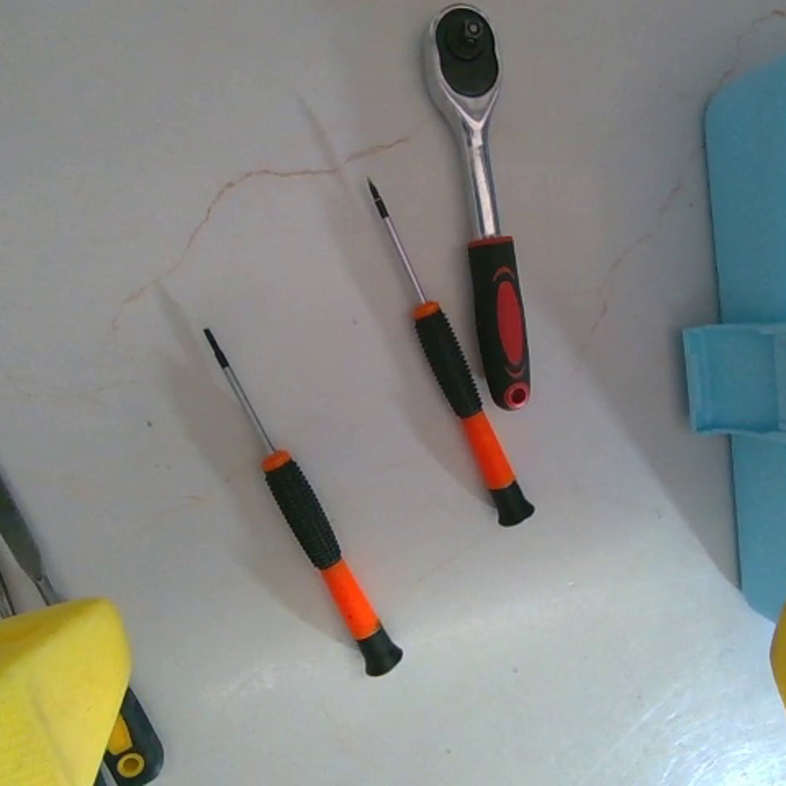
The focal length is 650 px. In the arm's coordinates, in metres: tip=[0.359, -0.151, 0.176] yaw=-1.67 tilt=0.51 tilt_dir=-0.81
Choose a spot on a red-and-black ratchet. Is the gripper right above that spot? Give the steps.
Red-and-black ratchet: pixel (460, 53)
Where the gripper would land: (306, 460)
Error right in the picture ≈ 0.056 m
Error up in the picture ≈ 0.146 m
Picture right, in the arm's axes = (cos(yaw), sin(yaw)) = (cos(-1.67), sin(-1.67)) = (-0.099, -0.995)
Picture up, in the arm's axes = (-sin(yaw), cos(yaw)) = (0.995, -0.099)
Move = error right * picture right + error up * picture up = 0.056 * (-0.099, -0.995) + 0.146 * (0.995, -0.099) = (0.140, -0.070) m
Target = tip + move = (0.359, -0.151) + (0.140, -0.070) = (0.499, -0.221) m
Length of the move = sqrt(0.140^2 + (-0.070)^2) = 0.157 m
Lined up (within 0.02 m)? 0.157 >= 0.02, so no
